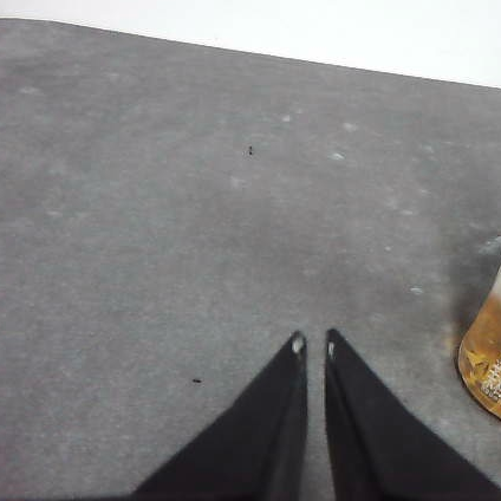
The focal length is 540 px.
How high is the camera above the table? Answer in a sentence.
The lens's height over the table is 8.1 inches.
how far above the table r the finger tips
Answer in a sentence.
To bring its tips level with the table, the hand must descend 4.6 inches.
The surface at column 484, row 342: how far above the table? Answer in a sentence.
Measured up from the table, the surface at column 484, row 342 is at 1.5 inches.
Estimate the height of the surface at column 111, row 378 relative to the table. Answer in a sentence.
Relative to the table, the height of the surface at column 111, row 378 is 0.0 inches.
